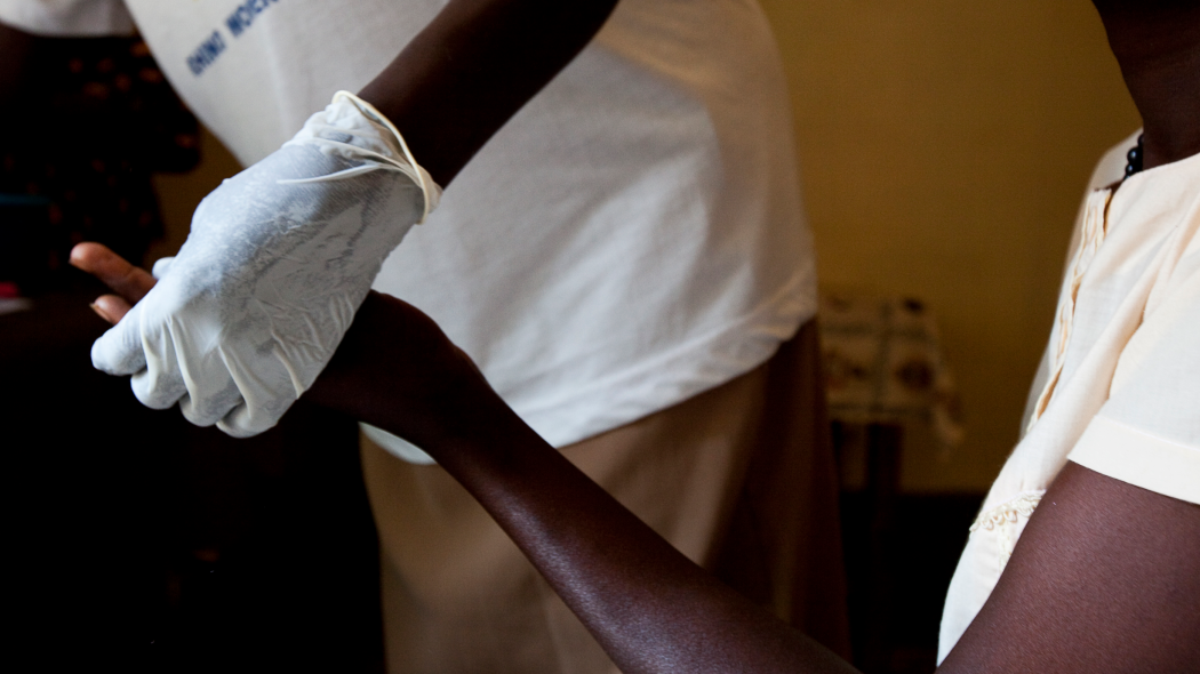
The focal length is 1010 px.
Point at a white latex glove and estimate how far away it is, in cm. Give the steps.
Location: (271, 273)
Edges: (157, 406), (397, 133)
Span in the image = sqrt((397 - 157)**2 + (406 - 133)**2) = 363 px
Real span ~ 15.5 cm
Distance = focal length * real span / span in the image = 1010 * 15.5 / 363 = 43.1 cm
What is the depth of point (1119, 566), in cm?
39.0
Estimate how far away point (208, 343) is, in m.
0.415
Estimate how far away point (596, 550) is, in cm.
49.2
